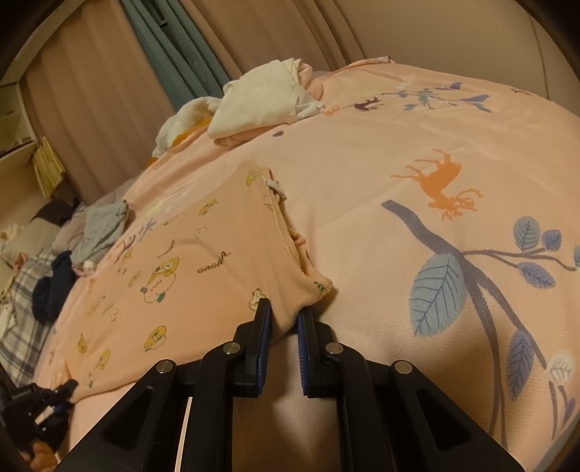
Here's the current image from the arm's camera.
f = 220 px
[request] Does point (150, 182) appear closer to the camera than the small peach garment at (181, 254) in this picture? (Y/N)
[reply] N
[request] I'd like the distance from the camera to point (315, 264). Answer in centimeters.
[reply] Around 12.5 cm
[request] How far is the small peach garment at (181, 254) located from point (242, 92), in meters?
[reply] Around 0.502 m
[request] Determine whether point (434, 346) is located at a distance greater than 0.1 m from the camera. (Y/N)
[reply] N
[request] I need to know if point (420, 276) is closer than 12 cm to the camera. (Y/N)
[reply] Y
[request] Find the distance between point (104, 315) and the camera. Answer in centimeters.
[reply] Around 18.2 cm
